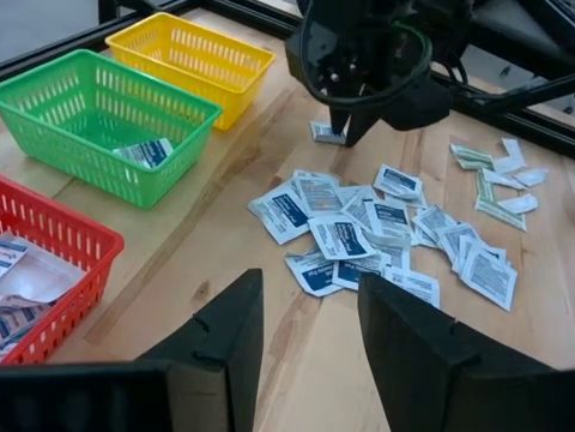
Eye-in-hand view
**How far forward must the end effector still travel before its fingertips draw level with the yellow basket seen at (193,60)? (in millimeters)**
421 mm

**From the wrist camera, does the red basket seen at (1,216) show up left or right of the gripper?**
left

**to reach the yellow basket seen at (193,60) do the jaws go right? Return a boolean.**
false

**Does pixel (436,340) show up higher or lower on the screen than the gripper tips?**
lower

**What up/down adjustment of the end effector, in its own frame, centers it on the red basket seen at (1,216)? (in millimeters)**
down by 29 mm

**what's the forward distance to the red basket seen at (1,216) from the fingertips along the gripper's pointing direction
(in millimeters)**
141 mm

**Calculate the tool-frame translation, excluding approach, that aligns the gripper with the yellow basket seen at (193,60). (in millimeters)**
left by 119 mm; up by 76 mm

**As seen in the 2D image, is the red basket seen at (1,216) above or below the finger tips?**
above

